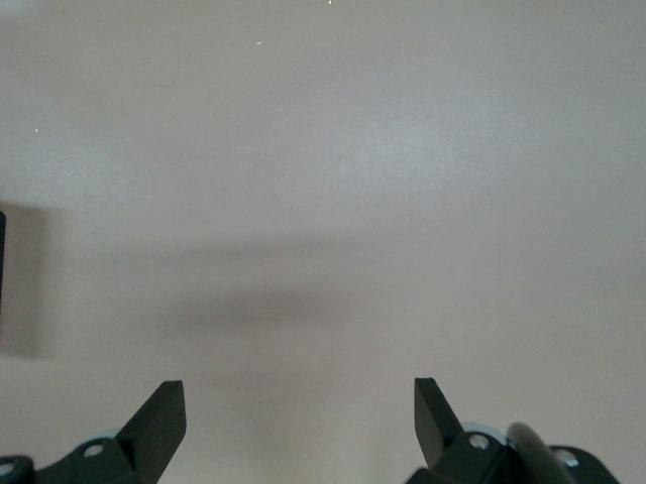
> does the point at [170, 456] sit closer to the lens than the point at [385, 328] does
yes
> Does the point at [104, 380] or the point at [610, 30] sit farther from the camera? Reply in plain English.
It's the point at [104, 380].
> Checking: how far is the point at [499, 139] from the point at [170, 456]? (Unit: millimeters) Reply in plain English.
Estimated: 569 mm.
> What's the 3D distance the point at [415, 36] to the point at [610, 30]? (Unit: millimeters) Reply in plain English.
approx 265 mm
> How far into the scene is the point at [415, 36], counting from the camera? (Unit: millimeters) Reply in plain English.
It's roughly 546 mm from the lens.
> Would you say the point at [67, 232] sits under 500 mm away from the camera?
no
